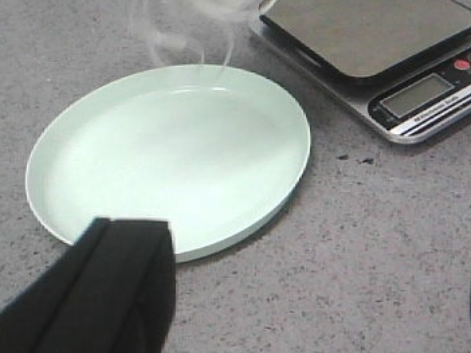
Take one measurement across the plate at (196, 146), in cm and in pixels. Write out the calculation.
Actual size ≈ 17.9 cm
Edges: (41, 137), (298, 178)
Size in the image = √((298 − 41)² + (178 − 137)²) = 260 px
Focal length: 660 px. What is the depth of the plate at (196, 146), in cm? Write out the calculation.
Distance from the camera = focal length × actual size ÷ size in the image = 660 × 17.9 ÷ 260 = 45.4 cm
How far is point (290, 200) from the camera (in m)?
0.420
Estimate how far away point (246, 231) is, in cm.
38.5
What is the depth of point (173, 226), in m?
0.398
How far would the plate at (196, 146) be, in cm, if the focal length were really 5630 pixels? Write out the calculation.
Distance from the camera = focal length × actual size ÷ size in the image = 5630 × 17.9 ÷ 260 = 387.6 cm
